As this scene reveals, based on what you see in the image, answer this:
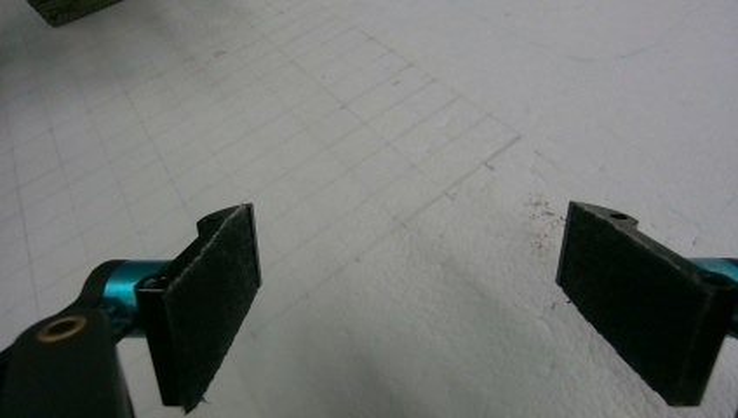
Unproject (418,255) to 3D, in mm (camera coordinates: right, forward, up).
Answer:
(20, 148, -18)

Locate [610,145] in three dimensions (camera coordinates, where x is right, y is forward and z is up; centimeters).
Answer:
(10.5, 16.4, 2.7)

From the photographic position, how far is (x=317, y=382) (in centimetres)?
12.7

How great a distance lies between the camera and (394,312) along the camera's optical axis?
0.136 m

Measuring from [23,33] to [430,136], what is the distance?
360 millimetres

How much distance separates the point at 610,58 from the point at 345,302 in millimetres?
183

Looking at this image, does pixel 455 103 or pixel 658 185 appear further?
pixel 455 103

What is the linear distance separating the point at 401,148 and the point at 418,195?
0.029 meters

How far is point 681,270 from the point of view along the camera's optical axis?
0.213 feet

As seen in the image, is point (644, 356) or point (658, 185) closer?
point (644, 356)

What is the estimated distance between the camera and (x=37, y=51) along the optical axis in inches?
11.51

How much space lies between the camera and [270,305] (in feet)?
0.475

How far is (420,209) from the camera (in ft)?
0.522

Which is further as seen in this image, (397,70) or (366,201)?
(397,70)

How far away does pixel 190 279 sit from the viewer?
6.8cm

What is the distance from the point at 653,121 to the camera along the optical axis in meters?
0.168

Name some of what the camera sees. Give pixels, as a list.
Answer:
- basket (65,6)

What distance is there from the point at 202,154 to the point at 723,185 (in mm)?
231
